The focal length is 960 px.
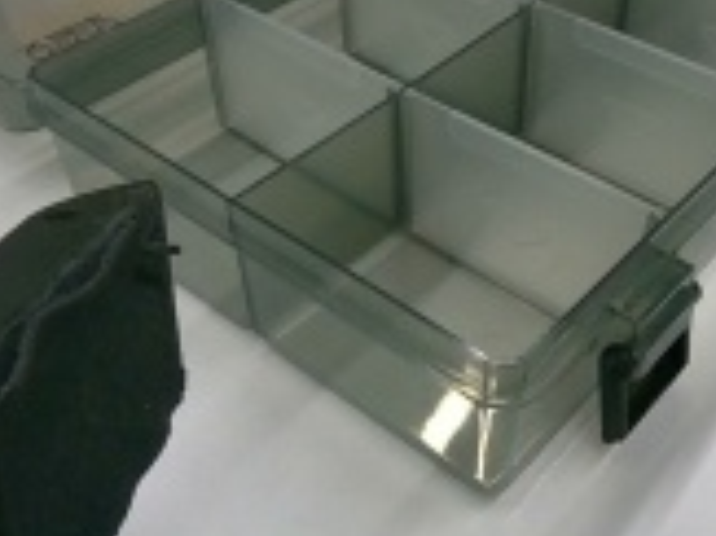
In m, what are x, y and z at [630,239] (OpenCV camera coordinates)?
(0.052, -0.005, 0.178)

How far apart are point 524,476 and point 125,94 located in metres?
0.129

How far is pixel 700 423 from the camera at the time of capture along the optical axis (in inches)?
7.40

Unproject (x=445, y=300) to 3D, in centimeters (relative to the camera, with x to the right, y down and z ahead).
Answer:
(2.0, 0.7, 21.4)

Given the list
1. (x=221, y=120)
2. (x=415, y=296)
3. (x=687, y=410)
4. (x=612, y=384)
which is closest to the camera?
(x=612, y=384)

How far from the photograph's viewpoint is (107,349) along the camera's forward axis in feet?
0.295

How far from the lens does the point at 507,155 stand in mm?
190

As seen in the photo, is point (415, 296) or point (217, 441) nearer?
point (217, 441)

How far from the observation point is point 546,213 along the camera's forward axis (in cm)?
19.2

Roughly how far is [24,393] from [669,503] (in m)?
0.134

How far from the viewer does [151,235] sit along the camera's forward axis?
0.325 ft

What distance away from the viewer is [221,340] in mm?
210

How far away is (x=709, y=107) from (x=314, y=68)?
0.296 feet

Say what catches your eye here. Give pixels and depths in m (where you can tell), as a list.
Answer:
- organizer box [428, 164]: 0.209 m
- lid [68, 28]

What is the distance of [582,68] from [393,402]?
0.098 meters

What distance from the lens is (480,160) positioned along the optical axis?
196 millimetres

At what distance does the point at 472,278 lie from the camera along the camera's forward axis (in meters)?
0.218

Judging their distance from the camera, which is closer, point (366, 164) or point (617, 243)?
point (617, 243)
